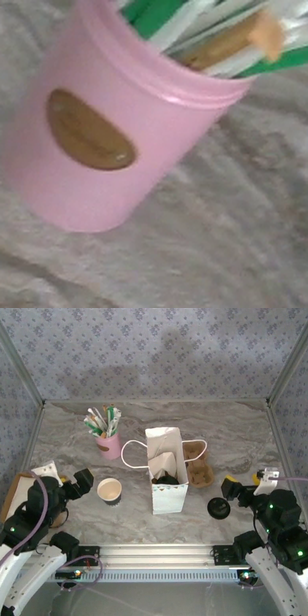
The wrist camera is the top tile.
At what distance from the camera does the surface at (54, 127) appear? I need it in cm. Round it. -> 35 cm
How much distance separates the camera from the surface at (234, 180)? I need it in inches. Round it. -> 20 in
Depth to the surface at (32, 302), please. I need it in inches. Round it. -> 14 in
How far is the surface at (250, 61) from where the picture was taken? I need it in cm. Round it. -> 30 cm
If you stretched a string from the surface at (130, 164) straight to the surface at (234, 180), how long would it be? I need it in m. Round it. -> 0.18 m
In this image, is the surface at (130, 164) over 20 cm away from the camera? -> yes
